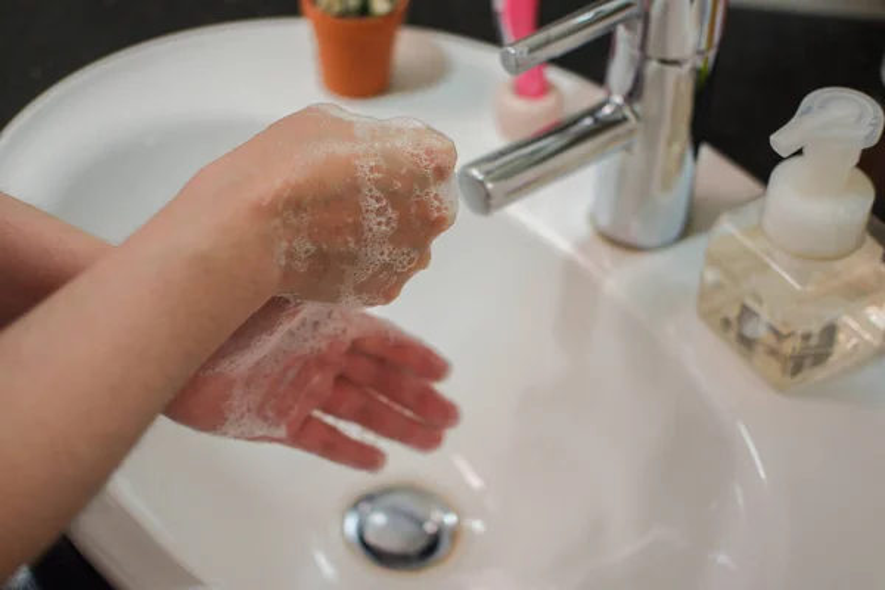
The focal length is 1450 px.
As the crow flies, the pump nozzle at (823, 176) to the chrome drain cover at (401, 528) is 27.8 centimetres.
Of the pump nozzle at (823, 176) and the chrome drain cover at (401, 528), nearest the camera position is the pump nozzle.
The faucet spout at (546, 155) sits 66.7 centimetres from the camera.
